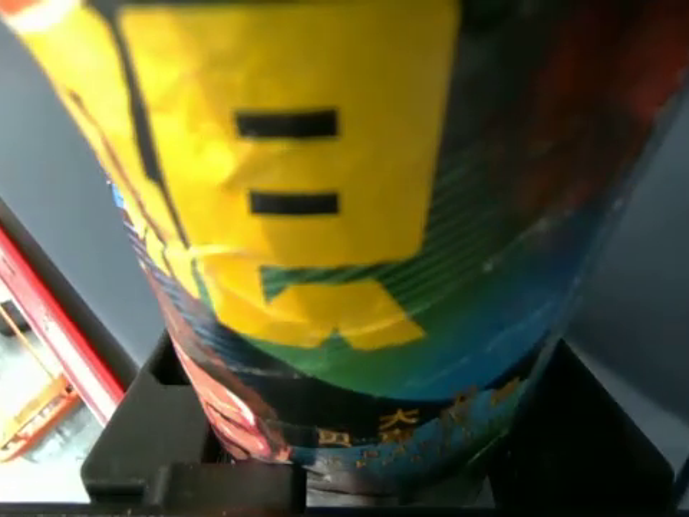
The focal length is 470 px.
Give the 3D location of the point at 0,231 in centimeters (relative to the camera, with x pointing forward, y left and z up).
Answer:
(21.9, 16.9, 1.3)

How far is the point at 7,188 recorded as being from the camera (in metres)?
0.238

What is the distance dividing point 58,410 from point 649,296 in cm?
119.7

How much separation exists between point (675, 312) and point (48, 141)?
12.75 inches

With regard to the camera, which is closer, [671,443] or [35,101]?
[671,443]

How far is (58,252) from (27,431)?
107.2 centimetres

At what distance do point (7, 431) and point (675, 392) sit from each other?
1.274 m

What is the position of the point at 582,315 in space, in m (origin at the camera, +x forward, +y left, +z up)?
(0.192, -0.094, -0.023)

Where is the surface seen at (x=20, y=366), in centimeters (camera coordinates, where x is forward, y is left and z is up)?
(113.0, 81.9, -27.4)

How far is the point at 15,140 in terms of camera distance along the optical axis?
0.263 meters

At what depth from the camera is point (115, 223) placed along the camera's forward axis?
0.740 feet

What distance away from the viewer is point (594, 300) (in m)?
0.195

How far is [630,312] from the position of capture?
0.192 metres

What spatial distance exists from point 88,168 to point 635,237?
272 millimetres

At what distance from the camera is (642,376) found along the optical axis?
0.590 feet

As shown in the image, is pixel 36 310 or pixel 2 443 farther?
pixel 2 443

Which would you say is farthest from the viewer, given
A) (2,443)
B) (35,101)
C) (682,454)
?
(2,443)

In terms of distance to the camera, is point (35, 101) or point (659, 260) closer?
point (659, 260)

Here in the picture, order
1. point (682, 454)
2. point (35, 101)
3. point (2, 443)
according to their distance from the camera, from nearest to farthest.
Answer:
point (682, 454) < point (35, 101) < point (2, 443)

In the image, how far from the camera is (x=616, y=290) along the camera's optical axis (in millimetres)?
197

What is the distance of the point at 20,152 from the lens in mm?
256

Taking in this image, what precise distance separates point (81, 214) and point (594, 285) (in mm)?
241

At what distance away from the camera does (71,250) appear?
21.5cm
